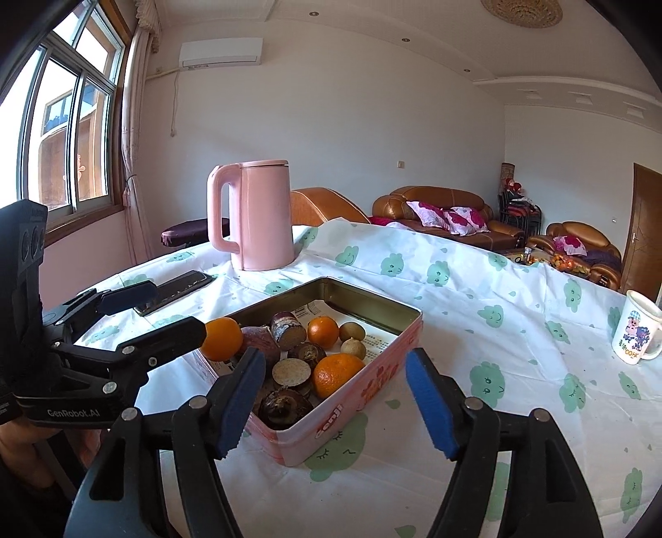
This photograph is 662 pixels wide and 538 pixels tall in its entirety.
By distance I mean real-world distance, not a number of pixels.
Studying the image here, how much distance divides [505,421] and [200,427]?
99 mm

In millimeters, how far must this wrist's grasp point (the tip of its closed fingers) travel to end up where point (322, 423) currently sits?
61

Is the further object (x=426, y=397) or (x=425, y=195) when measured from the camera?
(x=425, y=195)

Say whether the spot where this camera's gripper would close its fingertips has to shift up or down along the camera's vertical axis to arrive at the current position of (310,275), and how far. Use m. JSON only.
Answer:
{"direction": "up", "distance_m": 0.053}

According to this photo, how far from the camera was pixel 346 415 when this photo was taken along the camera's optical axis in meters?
0.18

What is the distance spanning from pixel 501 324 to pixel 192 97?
8.896ft

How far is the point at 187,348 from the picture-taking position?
11.8cm

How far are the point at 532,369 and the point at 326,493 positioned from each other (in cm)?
26.1

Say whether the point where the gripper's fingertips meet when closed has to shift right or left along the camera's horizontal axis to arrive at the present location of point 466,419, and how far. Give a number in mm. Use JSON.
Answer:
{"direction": "right", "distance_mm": 42}

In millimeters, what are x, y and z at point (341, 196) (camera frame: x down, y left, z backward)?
(-551, -43, -1520)

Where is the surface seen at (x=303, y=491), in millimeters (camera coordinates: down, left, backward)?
(138, 21, -128)

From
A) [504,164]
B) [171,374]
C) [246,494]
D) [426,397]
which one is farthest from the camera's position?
[504,164]

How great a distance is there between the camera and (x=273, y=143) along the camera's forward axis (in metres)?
2.13

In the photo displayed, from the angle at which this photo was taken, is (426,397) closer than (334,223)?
Yes

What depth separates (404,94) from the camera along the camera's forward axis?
7.901ft

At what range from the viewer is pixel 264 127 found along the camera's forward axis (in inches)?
79.99

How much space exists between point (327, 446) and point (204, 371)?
124 millimetres

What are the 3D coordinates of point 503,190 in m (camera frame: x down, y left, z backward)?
(-1.600, -2.858, -3.384)

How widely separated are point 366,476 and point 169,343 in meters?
0.15

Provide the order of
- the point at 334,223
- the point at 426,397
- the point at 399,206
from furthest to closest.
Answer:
the point at 399,206
the point at 334,223
the point at 426,397

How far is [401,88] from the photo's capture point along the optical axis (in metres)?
2.36

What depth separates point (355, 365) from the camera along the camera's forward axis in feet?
0.66

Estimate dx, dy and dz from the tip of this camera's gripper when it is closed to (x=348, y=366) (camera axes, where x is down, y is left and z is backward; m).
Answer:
(0.029, -0.011, -0.068)

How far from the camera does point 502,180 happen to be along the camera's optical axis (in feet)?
11.42

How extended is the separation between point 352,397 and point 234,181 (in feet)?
1.35

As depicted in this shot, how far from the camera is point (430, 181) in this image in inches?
118.75
